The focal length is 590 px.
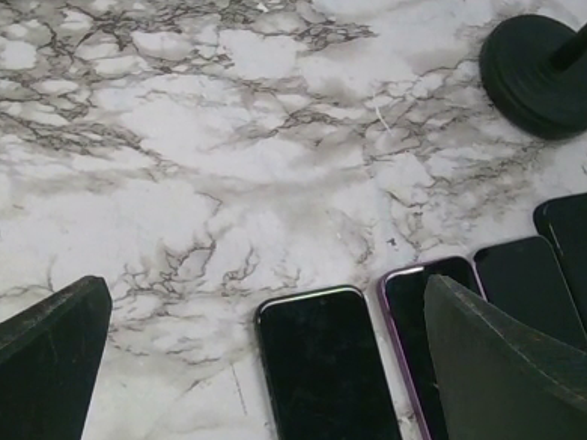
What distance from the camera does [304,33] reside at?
0.43 meters

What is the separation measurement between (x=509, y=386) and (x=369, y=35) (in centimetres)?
39.9

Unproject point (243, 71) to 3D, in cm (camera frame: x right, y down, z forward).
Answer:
(-3.5, -10.2, 40.6)

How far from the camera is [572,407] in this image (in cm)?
7.2

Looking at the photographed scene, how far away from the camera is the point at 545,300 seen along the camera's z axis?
40.6 cm

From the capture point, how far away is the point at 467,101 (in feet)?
1.51

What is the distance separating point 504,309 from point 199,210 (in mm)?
212

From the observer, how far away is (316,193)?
39.1 centimetres

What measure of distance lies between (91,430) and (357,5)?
13.93 inches

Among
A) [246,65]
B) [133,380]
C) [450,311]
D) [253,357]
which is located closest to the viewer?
[450,311]

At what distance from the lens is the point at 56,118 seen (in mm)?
355

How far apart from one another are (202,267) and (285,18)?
0.658ft

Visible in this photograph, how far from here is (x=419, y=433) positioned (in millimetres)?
356

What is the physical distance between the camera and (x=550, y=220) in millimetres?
430

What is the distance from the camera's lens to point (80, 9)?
15.15 inches

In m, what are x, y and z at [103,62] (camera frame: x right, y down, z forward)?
(-0.122, -0.101, 0.377)

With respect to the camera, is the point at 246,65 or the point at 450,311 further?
the point at 246,65

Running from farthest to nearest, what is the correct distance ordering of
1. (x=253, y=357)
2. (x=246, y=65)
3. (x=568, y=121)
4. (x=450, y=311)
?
(x=568, y=121)
(x=246, y=65)
(x=253, y=357)
(x=450, y=311)

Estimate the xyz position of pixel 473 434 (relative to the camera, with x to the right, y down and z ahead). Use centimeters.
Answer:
(3.4, 4.1, 11.2)

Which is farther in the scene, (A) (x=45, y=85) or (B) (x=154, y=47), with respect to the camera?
(B) (x=154, y=47)

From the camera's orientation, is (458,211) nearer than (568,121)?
Yes

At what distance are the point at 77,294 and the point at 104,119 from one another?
0.842ft

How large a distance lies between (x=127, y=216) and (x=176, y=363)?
91mm
